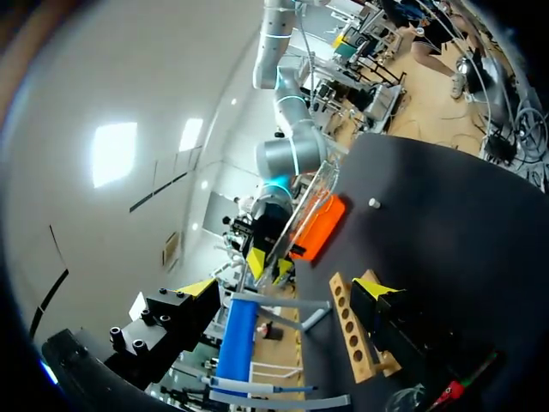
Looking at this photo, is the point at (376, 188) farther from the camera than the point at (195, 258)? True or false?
false
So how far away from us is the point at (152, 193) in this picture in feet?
The depth of the point at (152, 193) is 7.5 ft.
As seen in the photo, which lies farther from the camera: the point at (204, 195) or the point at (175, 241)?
In terms of distance to the camera, between the point at (204, 195) and the point at (175, 241) the larger belongs to the point at (204, 195).
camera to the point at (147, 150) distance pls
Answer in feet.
The point at (147, 150) lies at roughly 5.8 ft from the camera.
